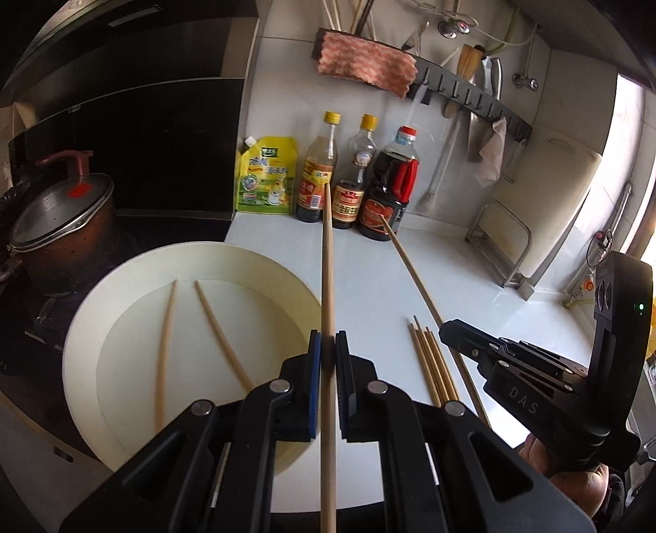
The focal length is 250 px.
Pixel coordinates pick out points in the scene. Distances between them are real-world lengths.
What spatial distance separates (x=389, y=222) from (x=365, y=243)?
7.2 centimetres

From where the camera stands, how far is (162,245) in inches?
15.83

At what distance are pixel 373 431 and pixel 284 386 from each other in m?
0.033

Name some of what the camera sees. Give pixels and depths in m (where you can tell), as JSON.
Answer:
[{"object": "lidded brown pot", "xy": [61, 223]}, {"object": "single pale wooden chopstick", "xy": [328, 262]}, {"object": "pink cloth", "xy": [366, 65], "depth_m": 0.316}, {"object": "white oval basin", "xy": [81, 328]}]

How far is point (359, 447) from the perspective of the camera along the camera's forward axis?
0.223 m

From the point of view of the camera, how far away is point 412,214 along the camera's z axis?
0.634 m

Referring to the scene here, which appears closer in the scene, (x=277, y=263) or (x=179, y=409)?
(x=179, y=409)

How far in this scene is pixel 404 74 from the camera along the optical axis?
324 millimetres

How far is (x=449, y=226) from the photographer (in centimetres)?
66.5

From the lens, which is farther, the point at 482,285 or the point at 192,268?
the point at 482,285

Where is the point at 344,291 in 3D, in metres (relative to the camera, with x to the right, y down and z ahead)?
(0.028, 0.026, 0.408)

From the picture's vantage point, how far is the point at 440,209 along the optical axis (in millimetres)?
633

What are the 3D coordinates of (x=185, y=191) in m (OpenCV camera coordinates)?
(-0.298, -0.177, 0.448)

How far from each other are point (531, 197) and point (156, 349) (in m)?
0.799

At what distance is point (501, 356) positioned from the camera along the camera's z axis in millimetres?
120

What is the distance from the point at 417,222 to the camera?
64.8 cm

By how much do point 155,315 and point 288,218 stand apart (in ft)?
1.194

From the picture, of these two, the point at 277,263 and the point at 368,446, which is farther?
the point at 277,263
